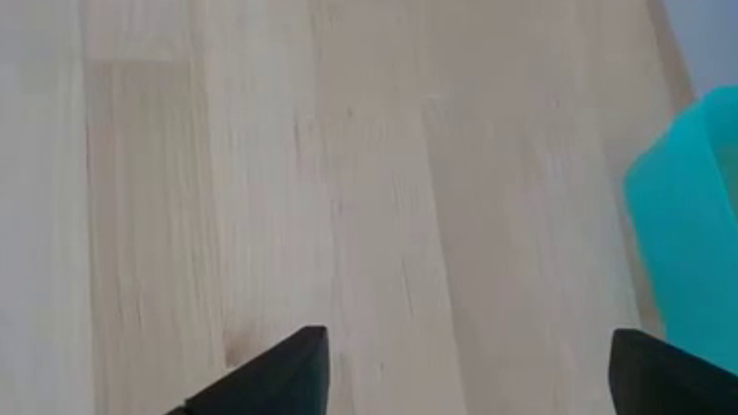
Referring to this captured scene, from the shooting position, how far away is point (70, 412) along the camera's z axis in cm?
22.5

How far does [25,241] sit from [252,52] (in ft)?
0.39

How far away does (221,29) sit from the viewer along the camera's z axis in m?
0.28

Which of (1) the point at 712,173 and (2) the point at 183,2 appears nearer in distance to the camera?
(1) the point at 712,173

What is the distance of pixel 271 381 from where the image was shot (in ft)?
0.27

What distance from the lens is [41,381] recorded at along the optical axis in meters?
0.23

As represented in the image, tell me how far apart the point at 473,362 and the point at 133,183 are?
0.16 meters

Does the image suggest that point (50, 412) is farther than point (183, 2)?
No

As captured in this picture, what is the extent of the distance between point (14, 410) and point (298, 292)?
0.11 m

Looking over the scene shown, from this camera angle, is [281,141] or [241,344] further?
[281,141]

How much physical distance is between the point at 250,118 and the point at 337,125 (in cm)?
3.7

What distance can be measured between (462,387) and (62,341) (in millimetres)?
154

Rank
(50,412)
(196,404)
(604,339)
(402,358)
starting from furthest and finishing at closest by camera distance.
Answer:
(604,339)
(402,358)
(50,412)
(196,404)

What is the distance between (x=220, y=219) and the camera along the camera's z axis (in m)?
0.26

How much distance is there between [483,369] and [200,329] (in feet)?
0.38

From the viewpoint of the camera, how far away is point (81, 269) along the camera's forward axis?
24.0 centimetres

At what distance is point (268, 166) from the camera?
267 mm

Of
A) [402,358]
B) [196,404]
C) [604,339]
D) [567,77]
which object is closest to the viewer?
[196,404]

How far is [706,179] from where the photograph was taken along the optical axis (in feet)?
0.79

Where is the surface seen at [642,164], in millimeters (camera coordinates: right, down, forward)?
(127, -20, 282)

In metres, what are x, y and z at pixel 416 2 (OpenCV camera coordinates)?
(0.023, -0.098, 0.307)

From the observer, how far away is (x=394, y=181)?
0.28 meters

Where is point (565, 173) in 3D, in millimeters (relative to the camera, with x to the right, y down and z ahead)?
(95, -16, 297)
